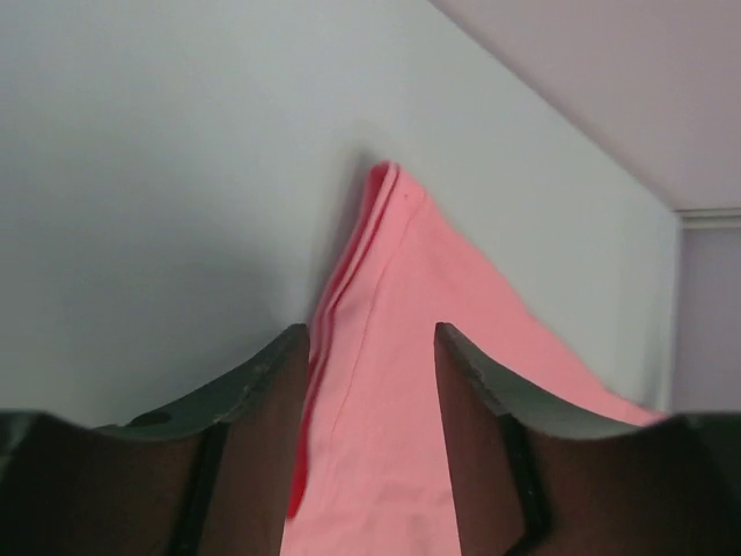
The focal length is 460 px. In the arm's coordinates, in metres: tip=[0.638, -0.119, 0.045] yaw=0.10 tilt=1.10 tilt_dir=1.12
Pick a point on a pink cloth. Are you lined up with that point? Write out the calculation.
Pink cloth: pixel (408, 275)
Spot straight below the gripper: (325, 324)
Gap right in the image ≈ 0.047 m
Gap up in the image ≈ 0.016 m
Image right, in the arm's axes = (cos(yaw), sin(yaw)) = (cos(0.10), sin(0.10)) = (0.995, 0.100)
Image up, in the arm's axes = (-sin(yaw), cos(yaw)) = (-0.100, 0.995)
Move = gap right × image right + gap up × image up = 0.047 × (0.995, 0.100) + 0.016 × (-0.100, 0.995) = (0.045, 0.021) m
Goal = tip + move = (0.638, -0.119) + (0.045, 0.021) = (0.683, -0.098) m
Distance to move = √(0.045² + 0.021²) = 0.050 m
Lined up (within 0.02 m)? 0.050 ≥ 0.02, so no
